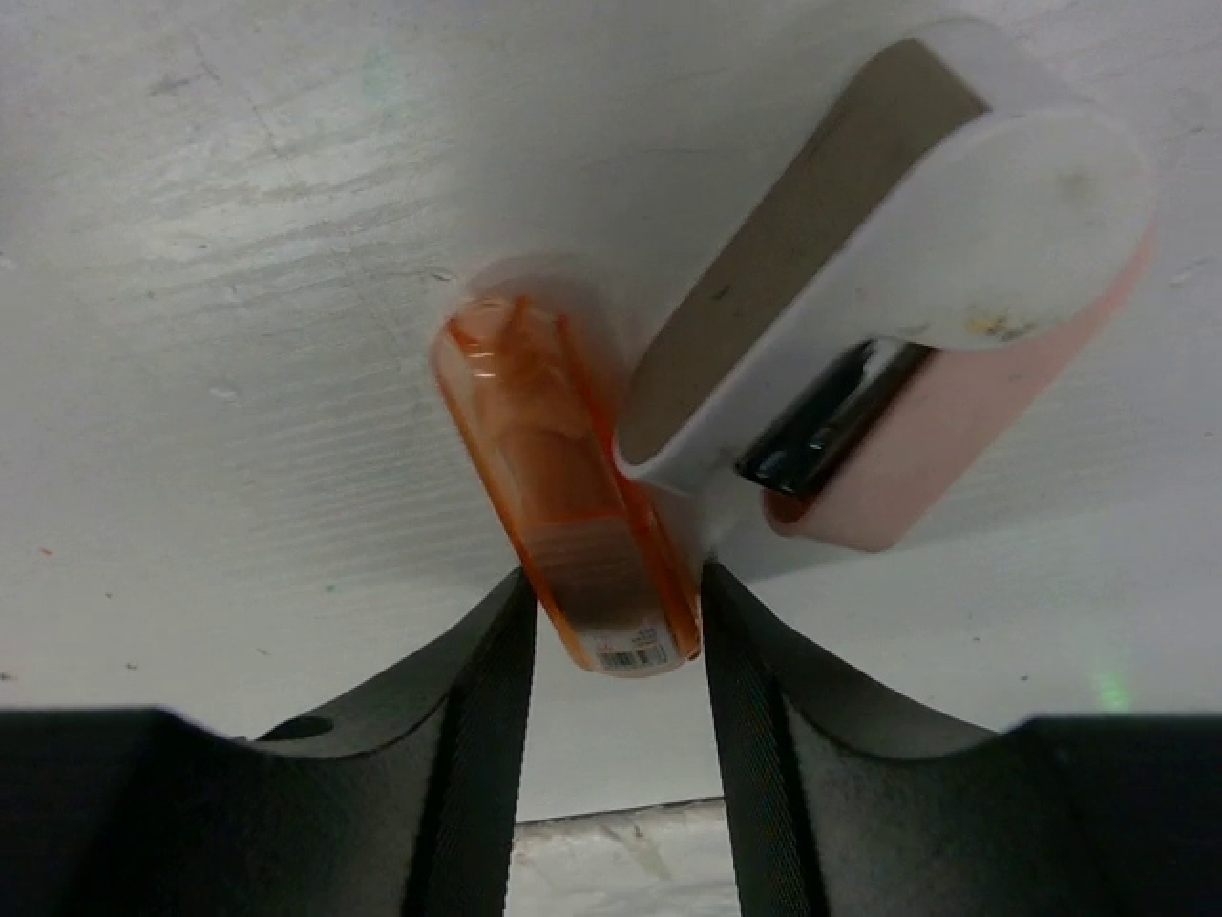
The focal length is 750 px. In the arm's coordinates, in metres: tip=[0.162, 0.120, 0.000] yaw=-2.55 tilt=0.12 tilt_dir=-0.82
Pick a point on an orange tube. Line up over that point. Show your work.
Orange tube: at (554, 459)
Where the gripper would land: (619, 560)
Gap right in the image ≈ -0.009 m
Gap up in the image ≈ 0.041 m
Image right, in the arm's axes = (cos(yaw), sin(yaw)) = (cos(-2.55), sin(-2.55)) = (-0.830, -0.558)
Image up, in the arm's axes = (-sin(yaw), cos(yaw)) = (0.558, -0.830)
Move = gap right × image right + gap up × image up = -0.009 × (-0.830, -0.558) + 0.041 × (0.558, -0.830) = (0.030, -0.029) m
New position = tip + move = (0.162, 0.120) + (0.030, -0.029) = (0.192, 0.091) m
Length of the move = √(0.030² + (-0.029)²) = 0.042 m
Lined up already (within 0.02 m)? 0.042 ≥ 0.02, so no
